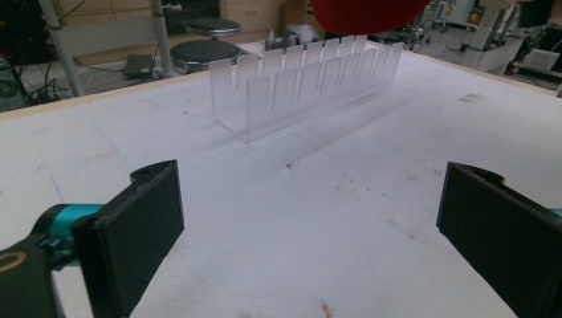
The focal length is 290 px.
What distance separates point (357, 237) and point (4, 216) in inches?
10.09

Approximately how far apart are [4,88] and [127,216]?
5.476 feet

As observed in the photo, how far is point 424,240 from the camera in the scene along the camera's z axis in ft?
0.696

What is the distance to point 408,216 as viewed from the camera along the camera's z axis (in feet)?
0.758

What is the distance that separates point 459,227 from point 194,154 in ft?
0.785

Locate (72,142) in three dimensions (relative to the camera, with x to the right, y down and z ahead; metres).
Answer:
(-0.209, -0.017, 0.285)

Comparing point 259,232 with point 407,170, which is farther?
point 407,170

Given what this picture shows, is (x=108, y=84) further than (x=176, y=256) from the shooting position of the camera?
Yes

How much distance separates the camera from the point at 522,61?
8.790 ft

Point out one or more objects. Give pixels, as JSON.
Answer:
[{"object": "clear slotted rack", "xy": [305, 86]}]

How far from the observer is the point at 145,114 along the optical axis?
33.9cm

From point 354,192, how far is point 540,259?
188 mm

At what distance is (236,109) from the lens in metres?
0.344

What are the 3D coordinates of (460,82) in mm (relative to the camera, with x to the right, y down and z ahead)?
(315, -134, 501)

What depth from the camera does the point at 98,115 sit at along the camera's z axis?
0.330 m

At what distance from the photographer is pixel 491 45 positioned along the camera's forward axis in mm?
1897

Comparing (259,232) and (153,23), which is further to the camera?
(153,23)

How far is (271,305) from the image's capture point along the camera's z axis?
0.167 m
